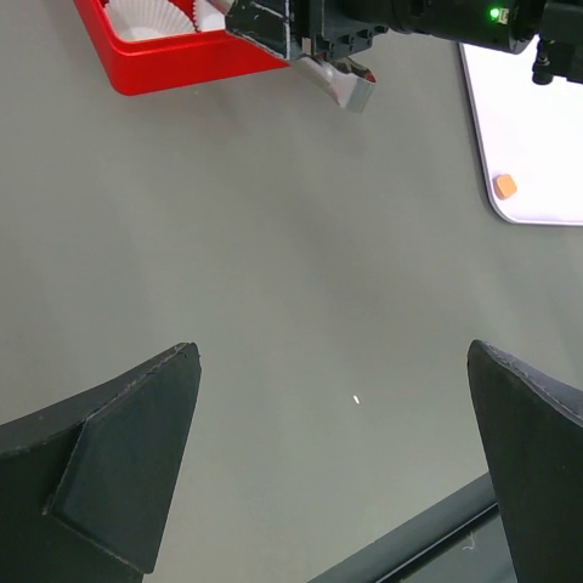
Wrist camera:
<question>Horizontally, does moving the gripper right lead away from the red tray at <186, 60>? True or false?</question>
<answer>true</answer>
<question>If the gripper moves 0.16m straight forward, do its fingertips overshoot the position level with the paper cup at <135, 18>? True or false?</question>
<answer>false</answer>
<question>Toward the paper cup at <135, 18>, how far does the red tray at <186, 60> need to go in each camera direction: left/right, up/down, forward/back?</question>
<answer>0.049m to the left, then 0.043m up, then 0.013m forward</answer>
